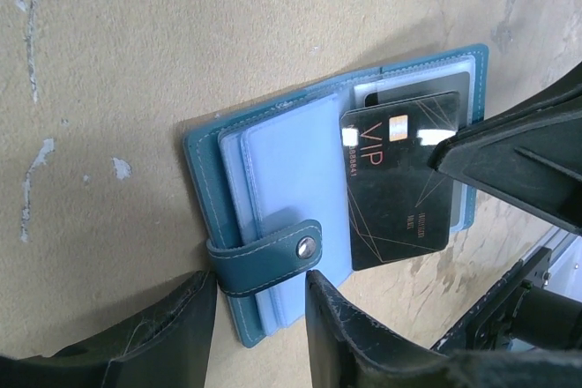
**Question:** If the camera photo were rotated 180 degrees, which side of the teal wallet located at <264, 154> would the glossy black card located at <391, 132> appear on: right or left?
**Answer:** Left

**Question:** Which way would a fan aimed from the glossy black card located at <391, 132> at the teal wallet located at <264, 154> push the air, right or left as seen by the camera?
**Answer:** Left

